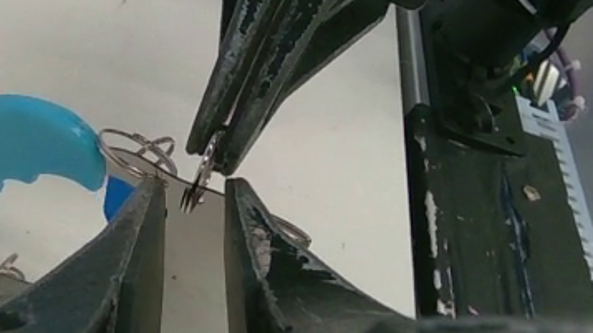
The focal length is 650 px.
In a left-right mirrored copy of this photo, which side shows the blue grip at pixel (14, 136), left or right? right
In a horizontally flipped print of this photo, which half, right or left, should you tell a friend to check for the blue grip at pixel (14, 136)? right
